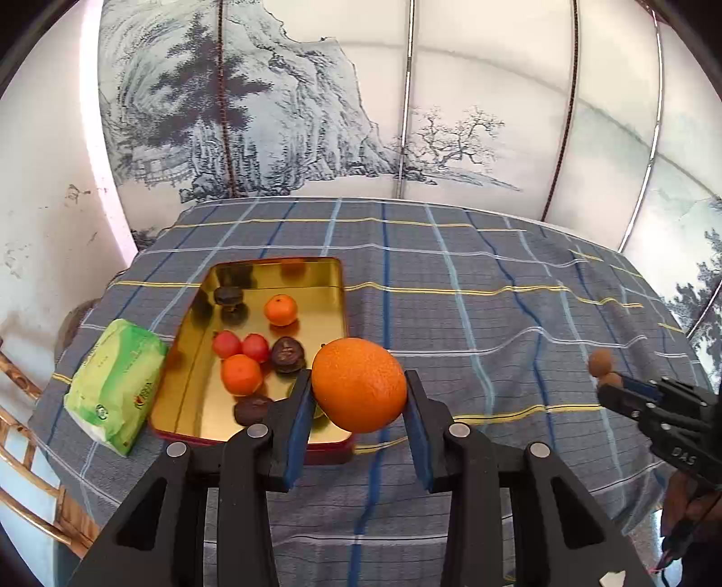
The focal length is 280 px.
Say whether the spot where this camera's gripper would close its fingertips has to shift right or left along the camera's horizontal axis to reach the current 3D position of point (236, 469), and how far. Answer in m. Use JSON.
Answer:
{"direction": "left", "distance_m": 0.032}

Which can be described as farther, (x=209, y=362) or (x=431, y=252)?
(x=431, y=252)

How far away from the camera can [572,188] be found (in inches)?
25.36

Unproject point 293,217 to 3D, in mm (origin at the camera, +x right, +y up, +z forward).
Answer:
(-139, 189, 552)

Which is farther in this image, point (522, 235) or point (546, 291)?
point (522, 235)

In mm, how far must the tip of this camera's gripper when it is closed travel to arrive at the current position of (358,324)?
202

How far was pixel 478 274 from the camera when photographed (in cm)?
41.8

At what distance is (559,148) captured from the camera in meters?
0.57

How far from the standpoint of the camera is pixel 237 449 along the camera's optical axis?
0.07 meters

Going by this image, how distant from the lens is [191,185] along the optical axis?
69.1cm

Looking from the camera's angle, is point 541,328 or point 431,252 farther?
point 431,252

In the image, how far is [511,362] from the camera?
10.35 inches

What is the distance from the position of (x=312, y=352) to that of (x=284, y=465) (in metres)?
0.23

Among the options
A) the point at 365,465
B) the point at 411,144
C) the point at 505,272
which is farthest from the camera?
the point at 411,144

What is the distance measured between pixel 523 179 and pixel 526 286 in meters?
0.51

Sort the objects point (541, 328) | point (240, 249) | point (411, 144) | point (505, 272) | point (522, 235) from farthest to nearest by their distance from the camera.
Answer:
point (411, 144), point (522, 235), point (240, 249), point (505, 272), point (541, 328)

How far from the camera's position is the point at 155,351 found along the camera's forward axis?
0.23 m

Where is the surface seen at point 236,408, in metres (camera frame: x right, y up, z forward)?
(-0.106, -0.087, 0.212)

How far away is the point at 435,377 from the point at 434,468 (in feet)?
0.74

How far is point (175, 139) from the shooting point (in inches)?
22.71

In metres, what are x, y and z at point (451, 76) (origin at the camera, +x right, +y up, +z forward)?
(0.242, 0.605, 0.511)

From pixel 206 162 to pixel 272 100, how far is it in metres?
0.27

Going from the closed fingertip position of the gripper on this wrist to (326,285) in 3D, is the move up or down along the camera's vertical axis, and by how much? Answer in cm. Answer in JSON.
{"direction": "up", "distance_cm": 6.5}

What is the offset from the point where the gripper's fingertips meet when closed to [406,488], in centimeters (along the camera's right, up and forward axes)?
(3.6, -10.3, 4.6)

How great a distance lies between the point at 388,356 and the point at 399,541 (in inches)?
6.78

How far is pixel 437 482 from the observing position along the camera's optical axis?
0.205 feet

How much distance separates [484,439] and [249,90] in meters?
0.82
